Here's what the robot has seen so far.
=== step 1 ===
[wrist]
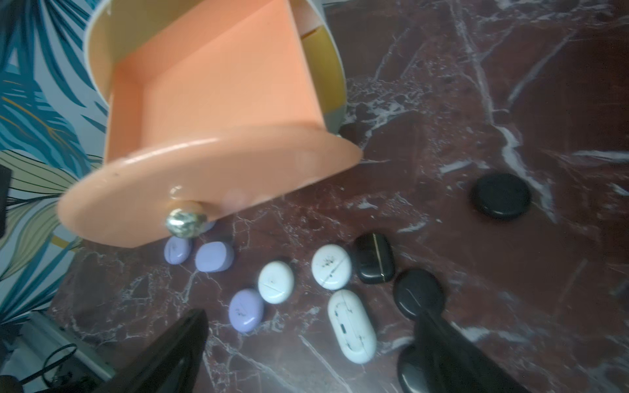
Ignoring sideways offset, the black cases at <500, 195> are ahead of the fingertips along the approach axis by 14.4 centimeters.
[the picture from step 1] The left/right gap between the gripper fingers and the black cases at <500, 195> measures 19.7 centimeters to the right.
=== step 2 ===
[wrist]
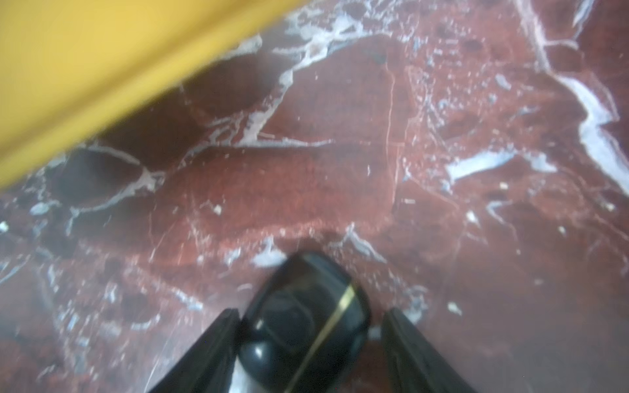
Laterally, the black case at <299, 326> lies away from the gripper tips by 0.4 centimeters to the left.
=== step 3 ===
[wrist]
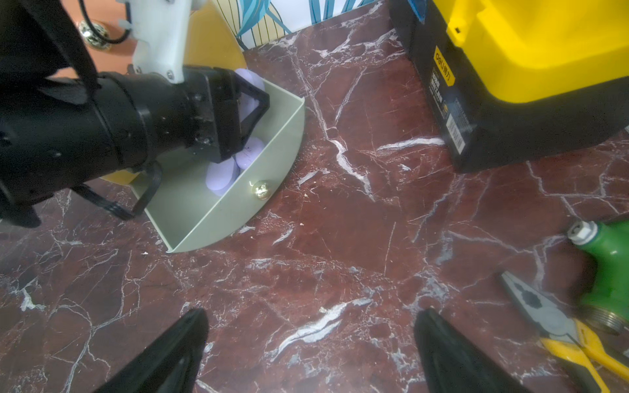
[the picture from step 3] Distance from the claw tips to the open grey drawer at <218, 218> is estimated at 18.8 centimeters.
